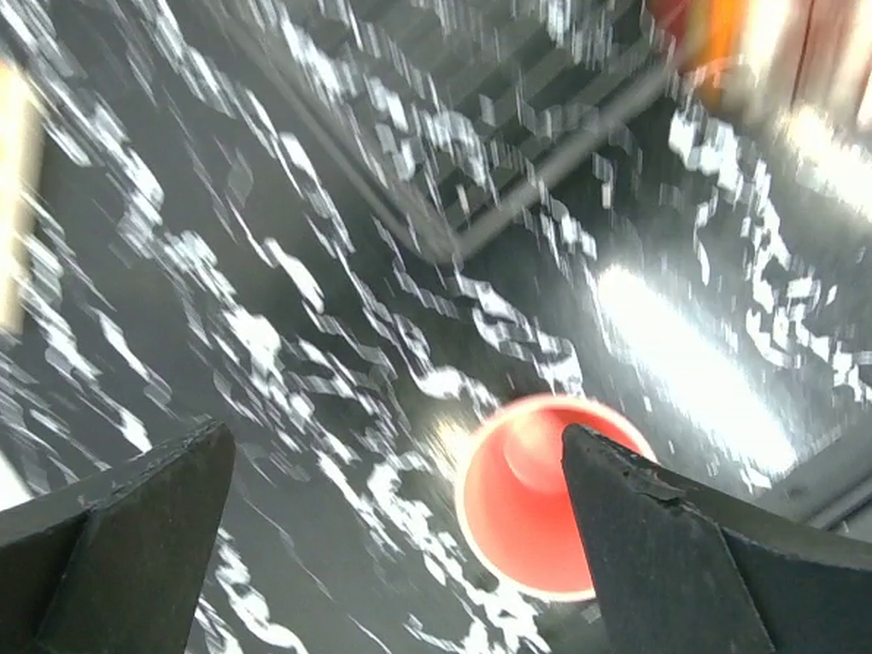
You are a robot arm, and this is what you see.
the pink plastic cup located at 521,505 fingertip range: 20.9 centimetres.
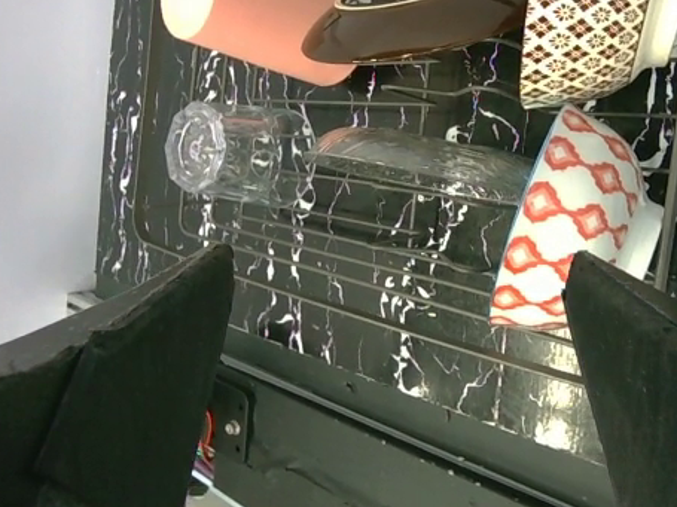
the small patterned bowl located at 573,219 fingertip range: 11.4 centimetres.
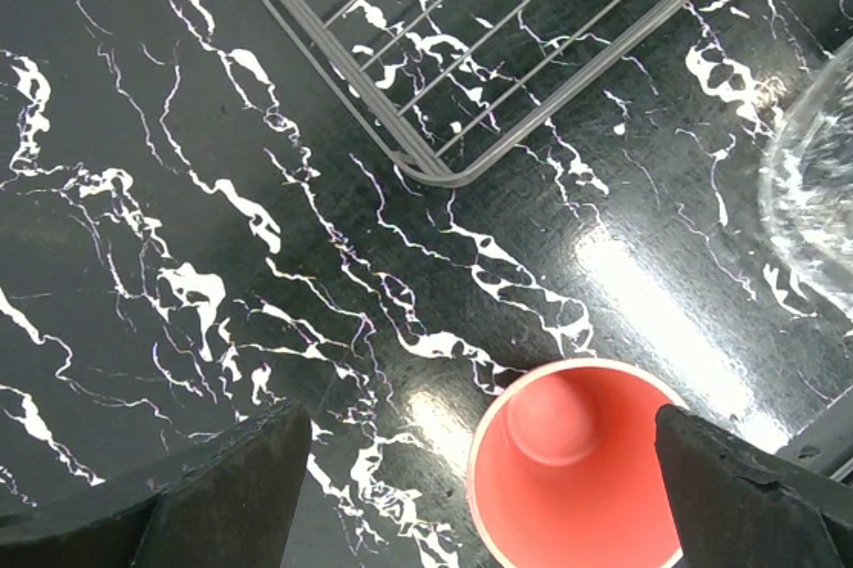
the pink cup located at 575,478 fingertip range: 18.4 centimetres.
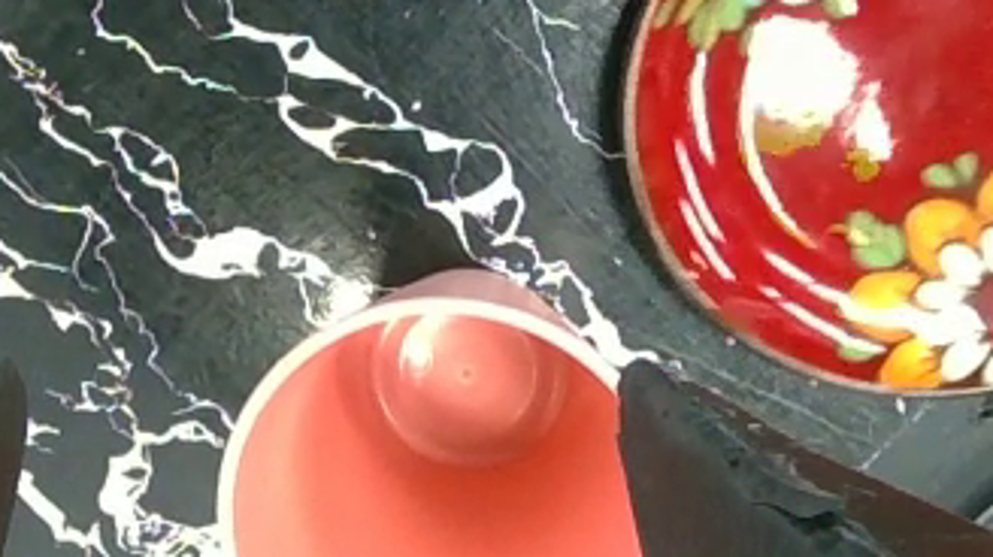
the pink cup fingertip range: 15.9 centimetres.
